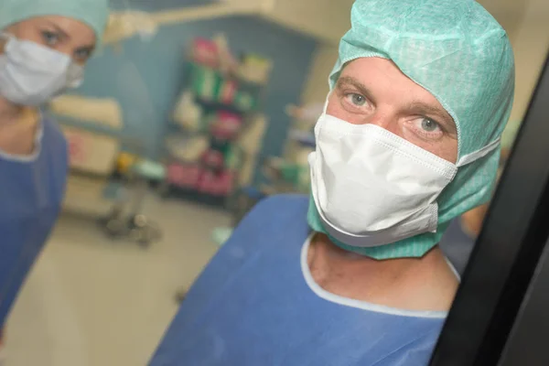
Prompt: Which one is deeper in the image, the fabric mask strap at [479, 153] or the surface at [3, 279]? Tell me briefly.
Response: The surface at [3, 279] is further away.

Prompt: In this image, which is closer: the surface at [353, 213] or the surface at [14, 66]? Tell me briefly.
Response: That's the surface at [353, 213].

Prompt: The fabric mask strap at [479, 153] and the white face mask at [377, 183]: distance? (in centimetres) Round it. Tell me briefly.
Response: Estimated: 13 centimetres.

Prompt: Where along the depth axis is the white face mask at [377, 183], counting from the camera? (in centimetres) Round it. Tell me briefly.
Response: It's roughly 87 centimetres from the lens.

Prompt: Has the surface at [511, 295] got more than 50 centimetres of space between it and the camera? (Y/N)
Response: Y

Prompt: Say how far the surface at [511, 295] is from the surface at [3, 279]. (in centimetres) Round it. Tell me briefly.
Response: About 87 centimetres apart.

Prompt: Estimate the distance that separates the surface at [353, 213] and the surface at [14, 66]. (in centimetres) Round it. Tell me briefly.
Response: 61 centimetres or so.

